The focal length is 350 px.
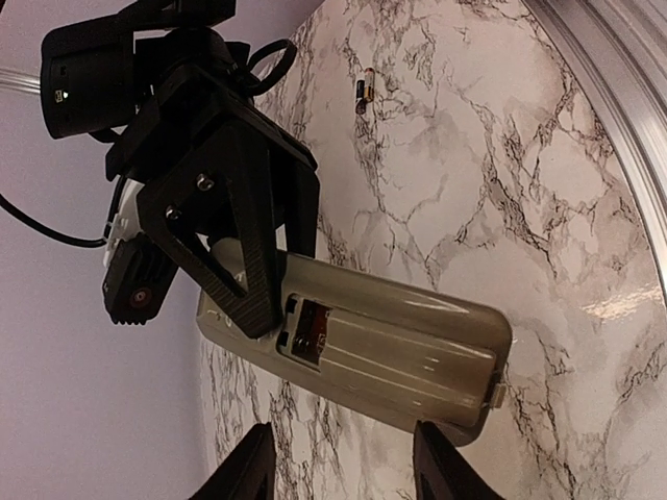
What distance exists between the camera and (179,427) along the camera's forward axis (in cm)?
60.0

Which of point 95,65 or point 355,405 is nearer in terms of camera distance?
point 355,405

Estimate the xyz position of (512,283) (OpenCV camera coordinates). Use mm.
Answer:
(116, 18, 218)

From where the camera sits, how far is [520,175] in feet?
0.730

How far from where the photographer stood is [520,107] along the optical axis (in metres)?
0.225

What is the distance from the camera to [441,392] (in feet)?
0.328

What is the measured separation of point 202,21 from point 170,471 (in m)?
0.728

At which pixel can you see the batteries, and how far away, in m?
(307, 333), 0.126 m

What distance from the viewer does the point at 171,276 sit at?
194 mm

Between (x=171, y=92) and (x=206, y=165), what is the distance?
0.112 ft

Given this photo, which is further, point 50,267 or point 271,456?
point 50,267

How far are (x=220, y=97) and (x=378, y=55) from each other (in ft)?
0.991

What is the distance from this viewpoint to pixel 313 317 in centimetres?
12.6

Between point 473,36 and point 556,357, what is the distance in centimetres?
27.4

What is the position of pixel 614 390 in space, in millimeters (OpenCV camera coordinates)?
(161, 78, 153)

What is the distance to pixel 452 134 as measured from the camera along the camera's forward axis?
0.272 m

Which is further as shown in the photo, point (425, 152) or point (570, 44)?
point (425, 152)

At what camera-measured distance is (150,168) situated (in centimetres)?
13.6
